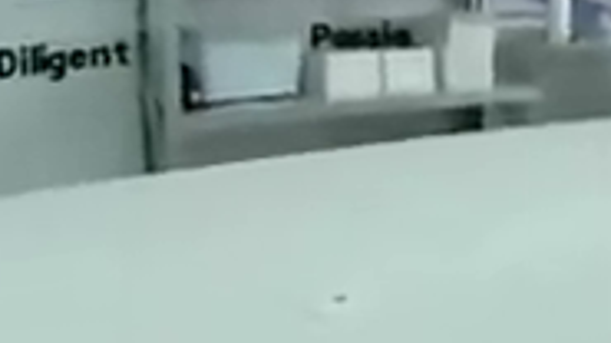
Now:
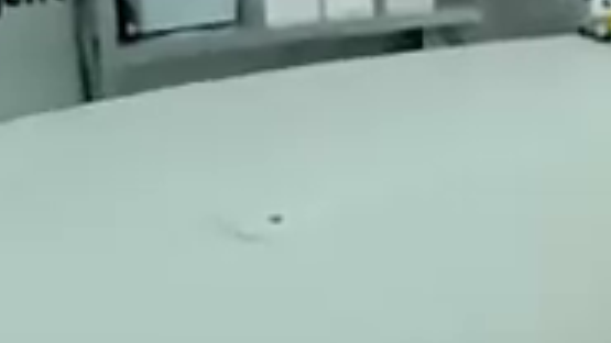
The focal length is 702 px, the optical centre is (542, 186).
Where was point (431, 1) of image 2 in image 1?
[490, 78]
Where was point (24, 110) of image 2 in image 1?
[91, 175]
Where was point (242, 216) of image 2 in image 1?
[308, 293]
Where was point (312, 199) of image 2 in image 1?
[373, 280]
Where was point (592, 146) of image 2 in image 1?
out of view
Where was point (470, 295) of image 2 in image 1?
out of view
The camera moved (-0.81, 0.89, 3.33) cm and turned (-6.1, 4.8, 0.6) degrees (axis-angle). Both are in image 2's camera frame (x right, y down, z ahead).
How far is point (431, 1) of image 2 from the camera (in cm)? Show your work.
Same point in image 1: (490, 78)
Lens distortion: too large to triangulate
Depth by eye ≈ 275.3 cm
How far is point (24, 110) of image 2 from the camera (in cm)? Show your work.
Same point in image 1: (91, 175)
Lens distortion: too large to triangulate
Depth by eye ≈ 197.6 cm
